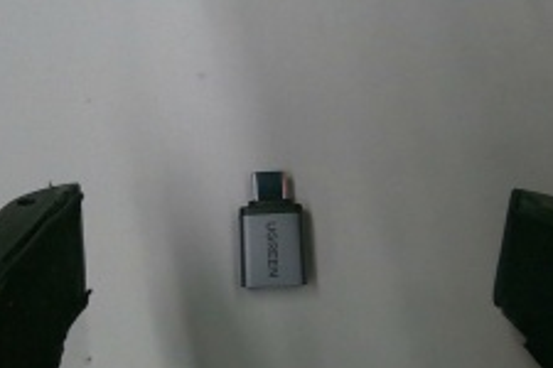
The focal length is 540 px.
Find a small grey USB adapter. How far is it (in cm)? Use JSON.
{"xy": [271, 214], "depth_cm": 12.2}
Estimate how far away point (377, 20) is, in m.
0.136
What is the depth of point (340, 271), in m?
0.124
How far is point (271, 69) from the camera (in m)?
0.135
